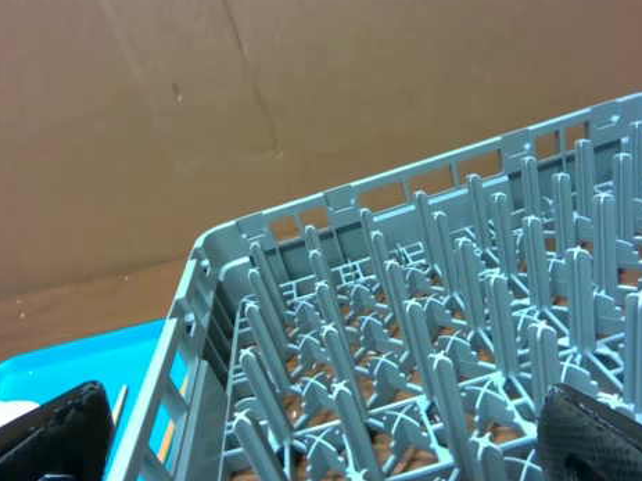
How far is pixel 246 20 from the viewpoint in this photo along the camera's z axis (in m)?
0.527

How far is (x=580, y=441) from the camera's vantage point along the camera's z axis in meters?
0.080

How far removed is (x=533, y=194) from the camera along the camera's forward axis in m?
0.447

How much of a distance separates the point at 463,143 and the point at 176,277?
1.400ft

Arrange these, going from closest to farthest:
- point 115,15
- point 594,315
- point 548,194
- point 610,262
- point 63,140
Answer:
point 594,315, point 610,262, point 548,194, point 115,15, point 63,140

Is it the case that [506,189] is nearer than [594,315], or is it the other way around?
[594,315]

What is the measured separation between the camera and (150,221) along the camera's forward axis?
67.1 centimetres

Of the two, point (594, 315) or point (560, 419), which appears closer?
point (560, 419)

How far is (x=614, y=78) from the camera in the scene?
50.3 cm

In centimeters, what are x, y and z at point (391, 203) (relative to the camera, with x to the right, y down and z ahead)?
(7.5, -4.0, 47.7)

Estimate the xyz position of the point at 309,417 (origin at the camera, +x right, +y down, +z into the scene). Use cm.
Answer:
(-0.8, 12.6, 31.9)

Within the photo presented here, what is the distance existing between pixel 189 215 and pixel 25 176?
0.830 ft

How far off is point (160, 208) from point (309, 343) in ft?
1.280

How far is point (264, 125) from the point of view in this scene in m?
0.582

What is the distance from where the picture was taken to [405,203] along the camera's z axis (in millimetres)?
463

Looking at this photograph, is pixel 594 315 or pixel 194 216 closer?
pixel 594 315

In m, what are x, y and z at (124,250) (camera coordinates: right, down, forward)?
(-0.307, 0.015, 0.702)

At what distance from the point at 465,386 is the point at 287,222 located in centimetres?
24.2

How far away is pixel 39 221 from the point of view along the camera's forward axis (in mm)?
697

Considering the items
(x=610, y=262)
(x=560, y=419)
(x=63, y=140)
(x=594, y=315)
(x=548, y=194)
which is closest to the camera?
(x=560, y=419)

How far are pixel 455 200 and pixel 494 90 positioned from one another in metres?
0.169

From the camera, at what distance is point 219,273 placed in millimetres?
460

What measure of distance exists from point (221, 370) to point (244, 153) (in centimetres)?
31.9
